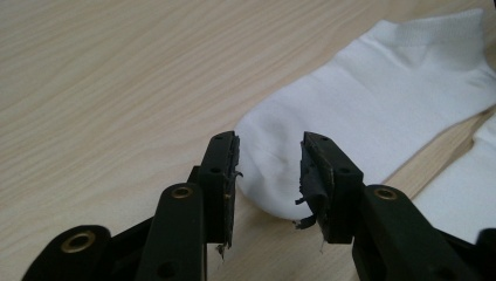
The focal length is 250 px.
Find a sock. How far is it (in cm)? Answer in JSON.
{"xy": [407, 82], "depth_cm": 17.3}
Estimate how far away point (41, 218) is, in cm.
13.6
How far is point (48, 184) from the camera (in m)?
0.145
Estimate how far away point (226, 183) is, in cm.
7.7
